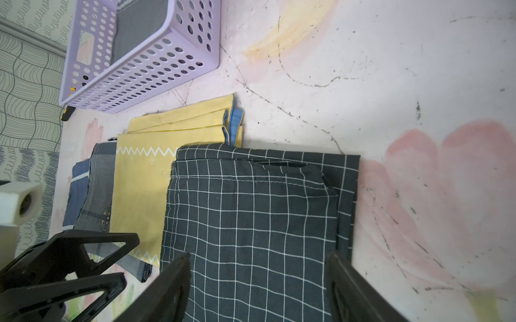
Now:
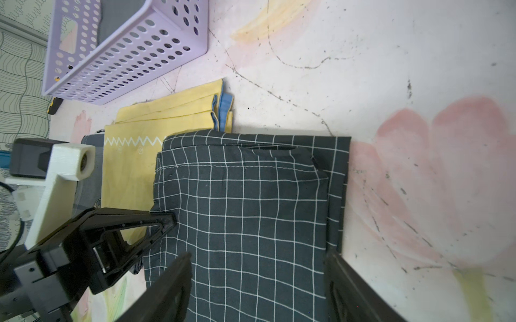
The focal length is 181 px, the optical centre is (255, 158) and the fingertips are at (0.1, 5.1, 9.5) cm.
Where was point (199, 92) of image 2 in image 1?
[210, 105]
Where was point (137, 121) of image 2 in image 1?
[149, 131]
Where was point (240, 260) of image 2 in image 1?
[250, 273]
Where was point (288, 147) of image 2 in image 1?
[298, 164]
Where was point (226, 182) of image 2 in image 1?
[237, 195]
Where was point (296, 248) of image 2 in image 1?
[305, 264]
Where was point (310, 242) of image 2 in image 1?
[319, 258]
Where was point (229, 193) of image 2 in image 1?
[239, 206]
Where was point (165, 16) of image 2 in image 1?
[181, 35]
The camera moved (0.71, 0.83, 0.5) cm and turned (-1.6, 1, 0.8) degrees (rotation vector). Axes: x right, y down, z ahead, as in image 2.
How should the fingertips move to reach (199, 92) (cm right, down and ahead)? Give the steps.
Match in image 1: (210, 105)
Lens distortion: small
Corrected for the turn = (210, 105) rotated by (1.6, -1, -0.8) degrees = (205, 100)
Disparity in y = 100 - 92 = 8 px, too small to triangulate
Estimated depth ≈ 22.8 cm
Right of the camera ≈ -7.0 cm
Down from the camera ≈ -7.7 cm
Offset = (right, down, depth) - fingertips = (-7.0, -7.7, 22.8) - (0.1, 5.1, 9.5) = (-7.1, -12.8, 13.3) cm
Between the fingers? no
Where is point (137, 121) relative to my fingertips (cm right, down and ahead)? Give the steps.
Match in image 1: (149, 131)
Lens distortion: small
Corrected for the turn = (149, 131) rotated by (1.6, -1, -0.8) degrees = (144, 127)
Disparity in x = 144 - 137 = 7 px, too small to triangulate
Estimated depth ≈ 26.8 cm
Right of the camera ≈ -17.5 cm
Down from the camera ≈ -5.1 cm
Offset = (right, down, depth) - fingertips = (-17.5, -5.1, 26.8) - (0.1, 5.1, 9.5) = (-17.6, -10.2, 17.3) cm
Between the fingers? no
